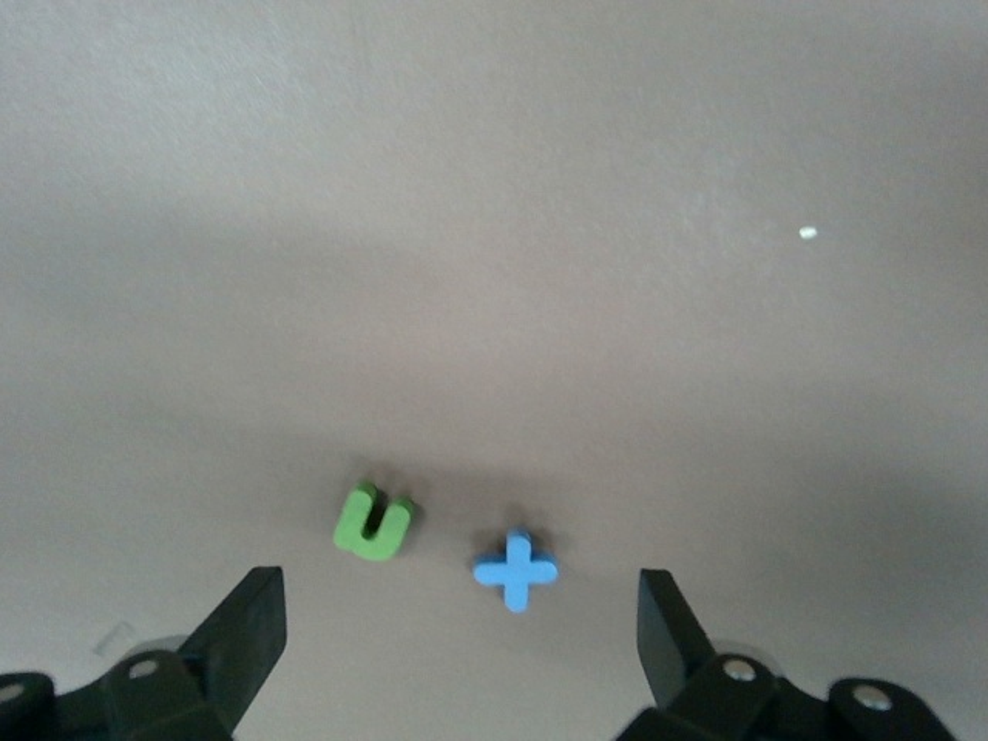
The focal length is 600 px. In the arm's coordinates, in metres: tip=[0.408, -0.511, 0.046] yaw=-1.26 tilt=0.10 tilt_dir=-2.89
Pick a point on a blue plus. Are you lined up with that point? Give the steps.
Blue plus: at (522, 567)
Going straight down, the gripper lands at: (471, 518)
Gap right in the image ≈ 0.019 m
Gap up in the image ≈ -0.016 m
Image right, in the arm's axes = (cos(yaw), sin(yaw)) = (cos(-1.26), sin(-1.26)) = (0.306, -0.952)
Image up, in the arm's axes = (-sin(yaw), cos(yaw)) = (0.952, 0.306)
Move = gap right * image right + gap up * image up = 0.019 * (0.306, -0.952) + (-0.016) * (0.952, 0.306) = (-0.009, -0.023) m
New position = tip + move = (0.408, -0.511) + (-0.009, -0.023) = (0.399, -0.534) m
Distance to move = sqrt((-0.009)^2 + (-0.023)^2) = 0.025 m
Lined up (within 0.02 m)? 0.025 >= 0.02, so no
